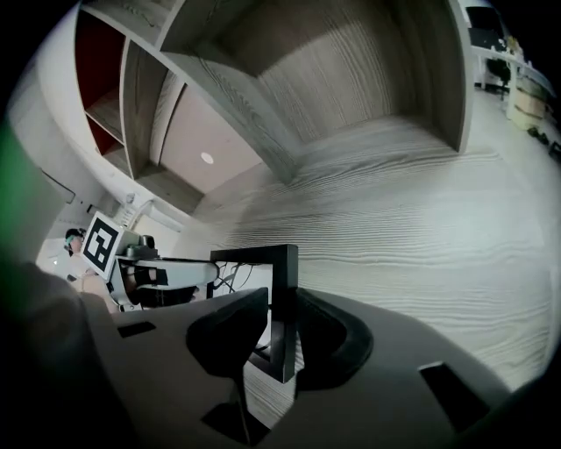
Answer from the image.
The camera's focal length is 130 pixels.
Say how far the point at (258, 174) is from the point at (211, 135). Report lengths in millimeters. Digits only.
181

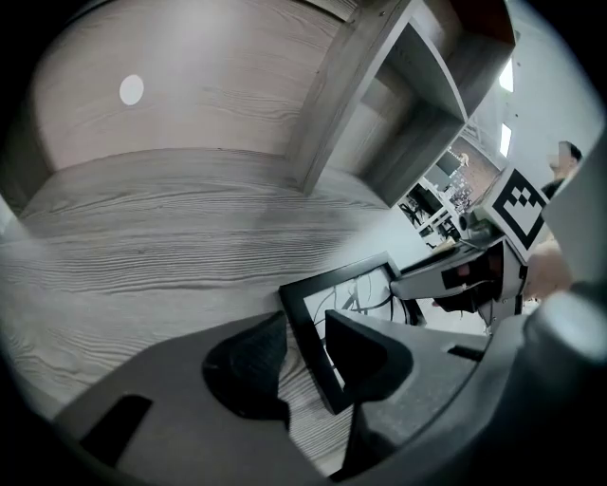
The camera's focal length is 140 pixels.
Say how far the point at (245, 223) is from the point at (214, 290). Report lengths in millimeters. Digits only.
78

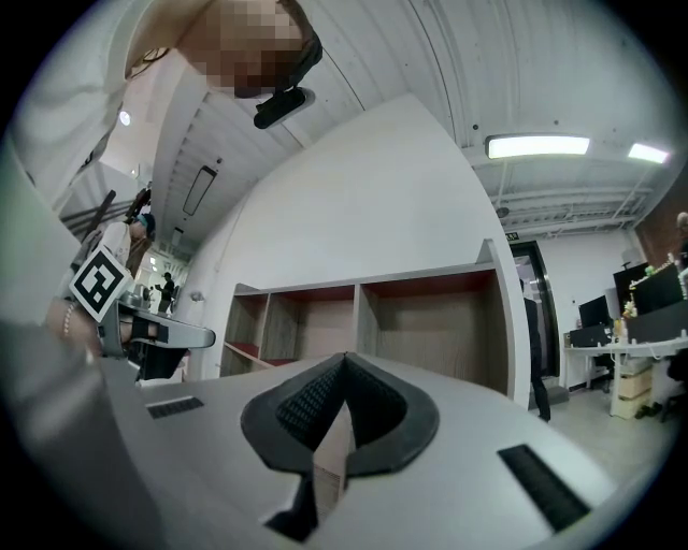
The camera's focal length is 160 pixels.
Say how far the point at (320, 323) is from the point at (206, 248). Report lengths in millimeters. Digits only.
2791

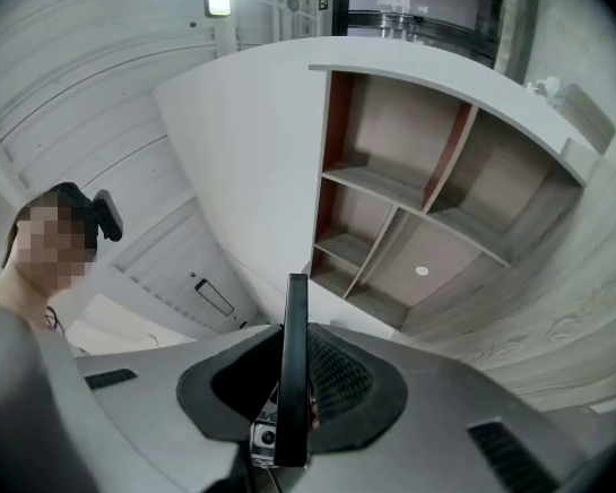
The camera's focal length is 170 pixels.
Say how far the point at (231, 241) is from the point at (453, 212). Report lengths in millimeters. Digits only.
1912

